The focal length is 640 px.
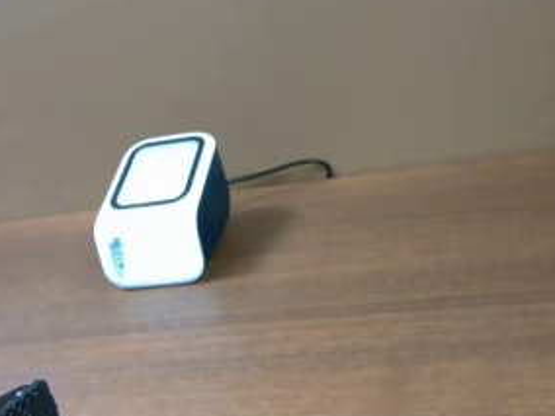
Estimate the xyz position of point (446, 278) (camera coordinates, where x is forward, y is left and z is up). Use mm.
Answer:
(442, -121, -50)

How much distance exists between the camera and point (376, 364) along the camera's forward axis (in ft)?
1.260

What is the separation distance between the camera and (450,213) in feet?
1.716

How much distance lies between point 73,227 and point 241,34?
275 mm

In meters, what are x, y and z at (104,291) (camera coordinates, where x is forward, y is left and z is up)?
(0.555, 0.141, -0.070)

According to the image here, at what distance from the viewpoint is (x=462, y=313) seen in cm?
40.5

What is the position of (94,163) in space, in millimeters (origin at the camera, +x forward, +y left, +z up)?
(704, 191, 49)

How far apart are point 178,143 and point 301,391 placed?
0.920ft

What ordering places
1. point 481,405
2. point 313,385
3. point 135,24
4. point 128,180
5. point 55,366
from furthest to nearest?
point 135,24 → point 128,180 → point 55,366 → point 313,385 → point 481,405

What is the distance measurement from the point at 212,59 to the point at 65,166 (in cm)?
21.4

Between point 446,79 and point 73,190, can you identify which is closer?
point 446,79

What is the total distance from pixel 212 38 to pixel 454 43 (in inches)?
8.96

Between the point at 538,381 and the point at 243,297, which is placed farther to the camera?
the point at 243,297

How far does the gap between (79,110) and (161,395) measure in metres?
0.364

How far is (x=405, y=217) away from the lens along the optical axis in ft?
1.759

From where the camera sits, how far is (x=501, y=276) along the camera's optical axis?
42.7 cm

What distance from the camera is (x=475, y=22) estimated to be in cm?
54.5

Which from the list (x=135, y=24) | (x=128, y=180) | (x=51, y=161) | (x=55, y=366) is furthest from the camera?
(x=51, y=161)

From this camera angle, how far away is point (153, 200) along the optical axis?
53.4cm

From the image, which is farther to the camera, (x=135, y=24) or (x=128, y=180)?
(x=135, y=24)

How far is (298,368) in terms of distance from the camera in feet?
1.322

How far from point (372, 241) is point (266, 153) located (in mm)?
184

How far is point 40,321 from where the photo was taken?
1.771ft
